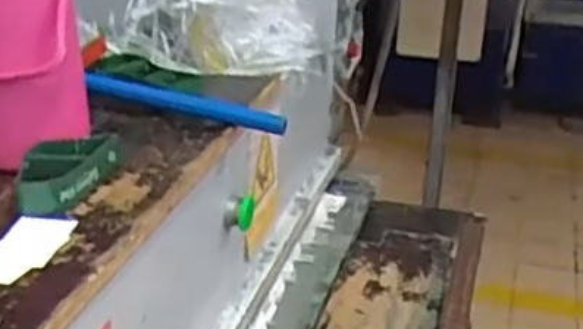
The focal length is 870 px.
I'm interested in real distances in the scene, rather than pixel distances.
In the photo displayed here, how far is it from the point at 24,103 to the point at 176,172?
0.511 feet

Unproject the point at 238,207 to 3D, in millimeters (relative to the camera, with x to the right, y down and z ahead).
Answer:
(-59, 49, 972)

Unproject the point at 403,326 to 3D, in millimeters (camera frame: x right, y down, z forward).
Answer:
(137, 201, 1088)

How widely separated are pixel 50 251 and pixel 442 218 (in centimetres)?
79.0

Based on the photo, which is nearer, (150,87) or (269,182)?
(150,87)

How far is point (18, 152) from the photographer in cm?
82.5

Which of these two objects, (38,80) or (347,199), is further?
(347,199)

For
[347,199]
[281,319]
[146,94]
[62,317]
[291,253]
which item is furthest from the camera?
[347,199]

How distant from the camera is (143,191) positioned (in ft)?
2.526

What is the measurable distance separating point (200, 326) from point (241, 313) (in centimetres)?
9.6

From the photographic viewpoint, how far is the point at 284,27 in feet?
4.062

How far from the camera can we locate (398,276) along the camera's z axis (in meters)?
1.172

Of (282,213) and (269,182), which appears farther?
(282,213)

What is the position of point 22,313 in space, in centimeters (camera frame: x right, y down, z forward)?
(-18.6, 10.3, 58.5)

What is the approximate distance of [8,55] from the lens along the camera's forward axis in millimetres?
810

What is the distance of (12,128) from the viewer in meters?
0.807

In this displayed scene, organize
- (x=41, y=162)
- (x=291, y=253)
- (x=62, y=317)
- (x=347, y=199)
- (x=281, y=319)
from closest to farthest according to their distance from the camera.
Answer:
(x=62, y=317) → (x=41, y=162) → (x=281, y=319) → (x=291, y=253) → (x=347, y=199)

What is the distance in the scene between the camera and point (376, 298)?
113.5 centimetres

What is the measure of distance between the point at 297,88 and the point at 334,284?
10.95 inches

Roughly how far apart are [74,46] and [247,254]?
0.364m

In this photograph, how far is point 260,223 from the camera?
3.557ft

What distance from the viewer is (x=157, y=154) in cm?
86.9

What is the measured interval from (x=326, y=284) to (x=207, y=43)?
394mm
